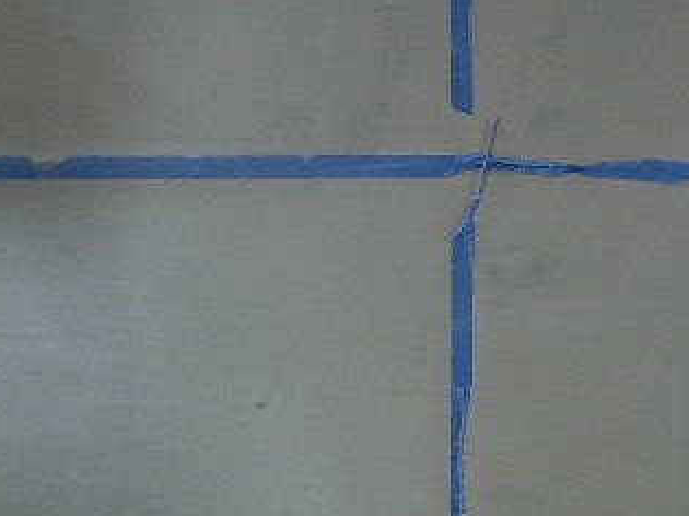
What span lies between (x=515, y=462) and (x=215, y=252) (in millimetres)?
166

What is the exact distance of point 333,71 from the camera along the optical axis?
44.8 centimetres

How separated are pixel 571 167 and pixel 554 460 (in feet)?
0.44

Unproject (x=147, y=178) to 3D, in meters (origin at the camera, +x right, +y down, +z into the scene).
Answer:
(-0.085, -0.034, 0.458)

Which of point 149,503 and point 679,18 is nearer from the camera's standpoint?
point 679,18

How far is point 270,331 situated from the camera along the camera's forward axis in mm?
462

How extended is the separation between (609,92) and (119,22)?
212 mm

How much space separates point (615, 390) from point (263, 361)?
0.16 meters

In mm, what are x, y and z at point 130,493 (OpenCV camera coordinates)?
(-98, 108, 475)

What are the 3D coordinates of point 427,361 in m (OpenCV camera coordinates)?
(0.038, 0.047, 0.459)

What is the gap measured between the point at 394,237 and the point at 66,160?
0.477 ft

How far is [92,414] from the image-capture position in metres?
0.47

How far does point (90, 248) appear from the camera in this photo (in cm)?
46.3

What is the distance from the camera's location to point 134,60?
0.45 m

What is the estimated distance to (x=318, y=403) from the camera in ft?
1.52

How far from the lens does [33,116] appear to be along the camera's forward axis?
1.505 feet

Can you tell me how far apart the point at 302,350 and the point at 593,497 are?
0.15 metres

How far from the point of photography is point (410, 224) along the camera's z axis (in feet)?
1.49

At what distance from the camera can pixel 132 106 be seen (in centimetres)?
45.5
